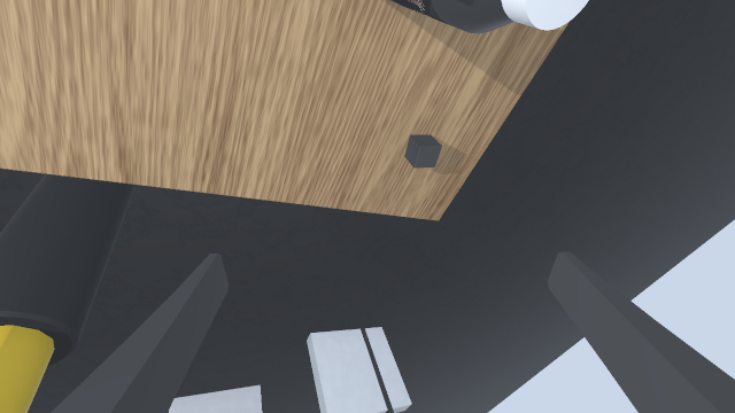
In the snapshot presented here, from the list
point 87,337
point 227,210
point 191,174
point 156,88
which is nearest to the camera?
point 156,88

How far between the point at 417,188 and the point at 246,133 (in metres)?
0.17

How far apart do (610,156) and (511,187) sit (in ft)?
2.06

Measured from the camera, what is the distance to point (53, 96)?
0.18 metres

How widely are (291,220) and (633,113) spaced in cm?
172.6

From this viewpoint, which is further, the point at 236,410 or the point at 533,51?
the point at 236,410

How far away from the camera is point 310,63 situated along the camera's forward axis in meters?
0.22

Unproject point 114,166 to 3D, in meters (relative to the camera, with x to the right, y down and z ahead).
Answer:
(-0.174, -0.027, 0.217)

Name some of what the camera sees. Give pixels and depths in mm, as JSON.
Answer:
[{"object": "block", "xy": [423, 152], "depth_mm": 269}]

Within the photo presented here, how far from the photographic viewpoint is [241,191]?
26.1cm

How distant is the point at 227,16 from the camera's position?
0.607 feet

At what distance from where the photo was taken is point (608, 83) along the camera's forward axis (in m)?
1.37

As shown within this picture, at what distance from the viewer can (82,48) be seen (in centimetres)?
17.3

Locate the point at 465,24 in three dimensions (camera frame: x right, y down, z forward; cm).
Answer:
(4.3, -8.0, 13.8)

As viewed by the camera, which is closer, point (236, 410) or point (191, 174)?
point (191, 174)

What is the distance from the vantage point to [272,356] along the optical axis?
189.9 cm

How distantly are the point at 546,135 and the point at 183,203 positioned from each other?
1.54 m

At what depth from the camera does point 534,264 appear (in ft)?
7.43
